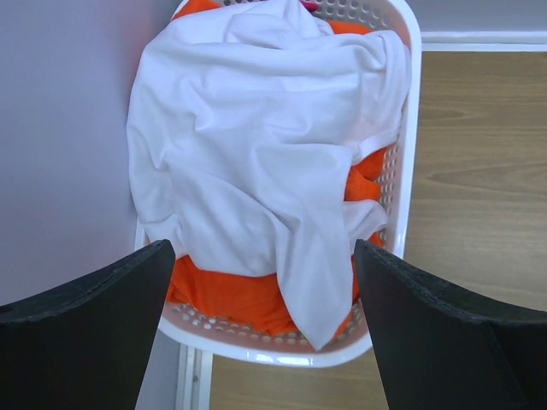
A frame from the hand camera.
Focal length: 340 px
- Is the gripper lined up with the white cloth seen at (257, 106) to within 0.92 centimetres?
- No.
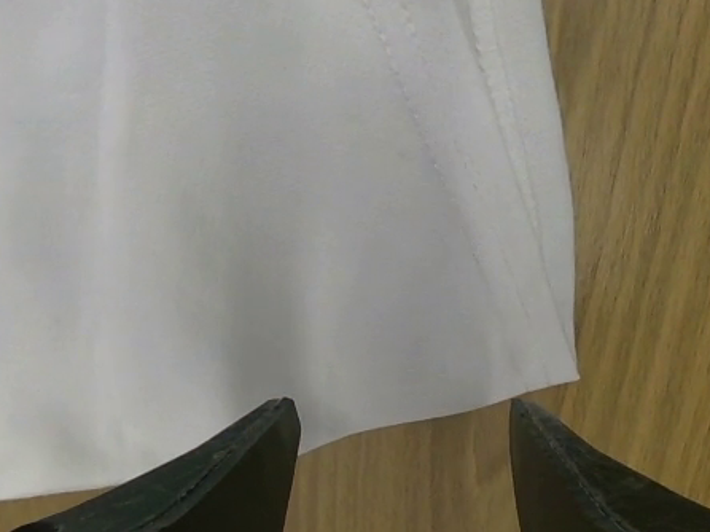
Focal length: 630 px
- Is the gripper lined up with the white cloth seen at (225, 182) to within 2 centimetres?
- No.
